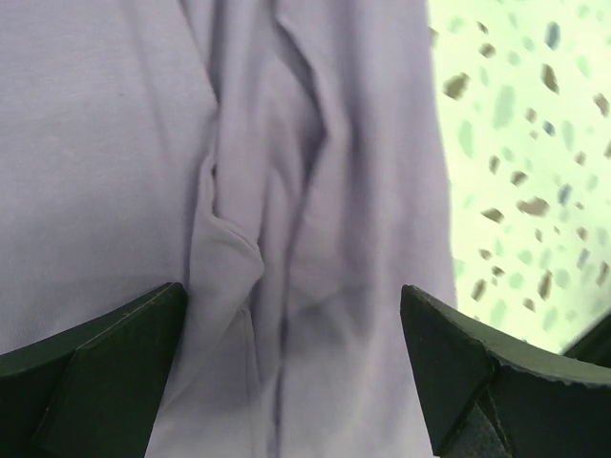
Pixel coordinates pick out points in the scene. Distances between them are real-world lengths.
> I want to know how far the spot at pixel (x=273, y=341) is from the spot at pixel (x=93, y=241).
Roughly 0.085 meters.
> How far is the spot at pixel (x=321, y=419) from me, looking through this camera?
Roughly 0.181 meters.
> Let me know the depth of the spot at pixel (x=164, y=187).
Roughly 0.143 meters.
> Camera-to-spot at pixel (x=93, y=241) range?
Roughly 0.136 meters.
